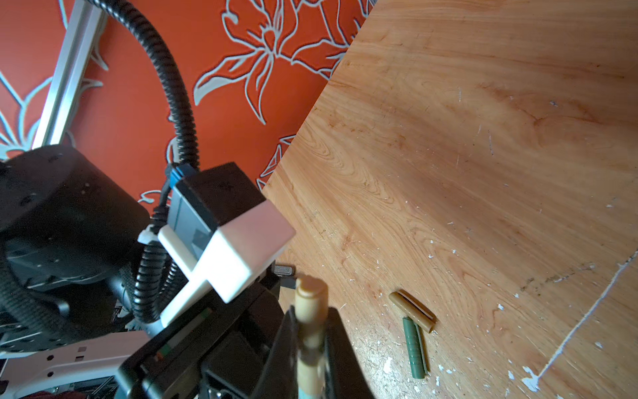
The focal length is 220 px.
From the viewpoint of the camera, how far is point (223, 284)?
0.09 metres

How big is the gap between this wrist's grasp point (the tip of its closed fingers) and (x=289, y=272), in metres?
0.38

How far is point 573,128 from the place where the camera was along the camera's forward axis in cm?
23.2

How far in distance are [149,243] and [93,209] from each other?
0.165 feet

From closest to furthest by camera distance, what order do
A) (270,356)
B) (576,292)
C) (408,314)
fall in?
(270,356) → (576,292) → (408,314)

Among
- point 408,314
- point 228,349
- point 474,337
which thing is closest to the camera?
point 228,349

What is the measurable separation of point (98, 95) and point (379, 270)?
59.3 centimetres

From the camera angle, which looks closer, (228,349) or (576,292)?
(228,349)

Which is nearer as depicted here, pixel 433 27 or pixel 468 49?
pixel 468 49

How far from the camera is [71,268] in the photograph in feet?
0.42

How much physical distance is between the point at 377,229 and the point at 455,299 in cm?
12.9

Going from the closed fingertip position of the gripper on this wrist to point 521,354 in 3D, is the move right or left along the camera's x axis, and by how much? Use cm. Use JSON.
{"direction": "right", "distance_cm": 20.0}

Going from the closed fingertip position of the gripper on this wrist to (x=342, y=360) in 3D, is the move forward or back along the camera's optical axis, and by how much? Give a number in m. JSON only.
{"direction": "back", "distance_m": 0.029}

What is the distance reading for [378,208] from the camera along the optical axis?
0.36 meters

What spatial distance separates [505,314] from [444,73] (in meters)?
0.32

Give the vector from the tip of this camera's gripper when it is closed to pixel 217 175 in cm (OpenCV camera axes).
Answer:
(-4.0, -5.8, 0.2)

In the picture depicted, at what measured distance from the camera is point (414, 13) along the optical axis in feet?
1.41

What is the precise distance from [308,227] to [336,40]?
45.8 centimetres

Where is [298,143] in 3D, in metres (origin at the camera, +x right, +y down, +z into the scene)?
(-0.037, -0.122, 0.585)

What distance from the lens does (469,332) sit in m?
0.24

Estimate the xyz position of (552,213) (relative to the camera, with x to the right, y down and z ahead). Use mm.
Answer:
(241, 20, 224)

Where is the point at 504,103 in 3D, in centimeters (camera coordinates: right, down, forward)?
(24.3, -10.6, 28.2)

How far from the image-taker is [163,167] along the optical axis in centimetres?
54.5

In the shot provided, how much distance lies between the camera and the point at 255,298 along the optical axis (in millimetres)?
142

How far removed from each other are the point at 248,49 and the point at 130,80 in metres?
0.24

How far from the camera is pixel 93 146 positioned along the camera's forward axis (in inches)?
18.30
